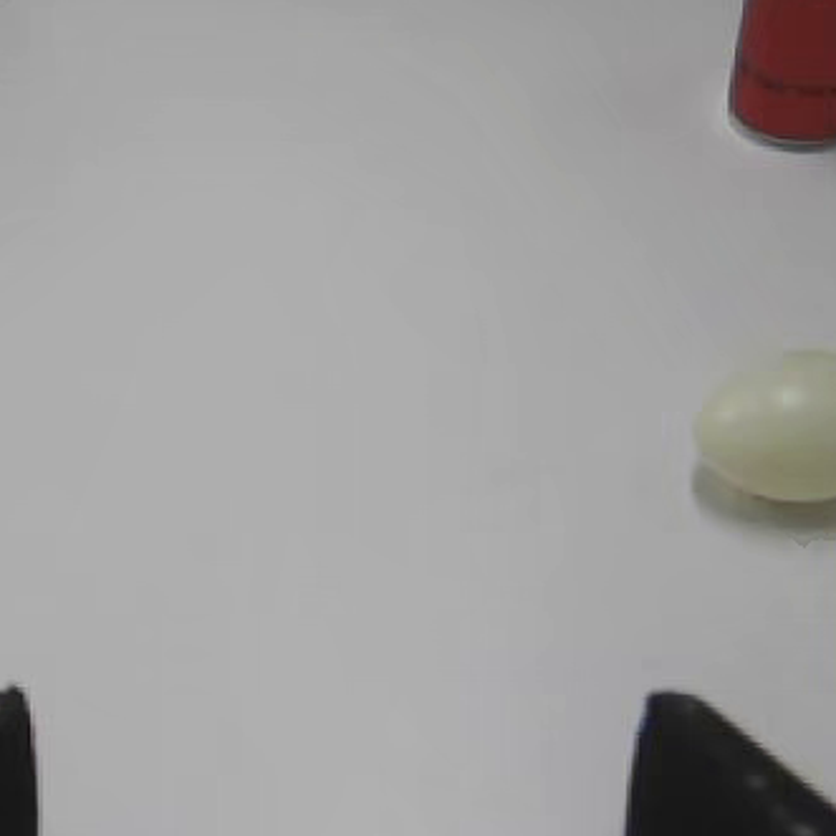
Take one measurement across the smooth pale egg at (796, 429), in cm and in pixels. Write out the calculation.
Physical span ~ 4.4 cm
Endpoints: (796, 352), (796, 501)
Apparent span = 501 - 352 = 149 px
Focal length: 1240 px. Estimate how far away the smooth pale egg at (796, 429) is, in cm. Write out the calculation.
Depth = focal length * physical span / apparent span = 1240 * 4.4 / 149 = 36.6 cm
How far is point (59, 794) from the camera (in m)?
0.353
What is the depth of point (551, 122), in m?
0.524
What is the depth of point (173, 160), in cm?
53.2
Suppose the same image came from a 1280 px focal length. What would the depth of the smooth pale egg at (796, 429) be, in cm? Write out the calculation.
Depth = focal length * physical span / apparent span = 1280 * 4.4 / 149 = 37.8 cm
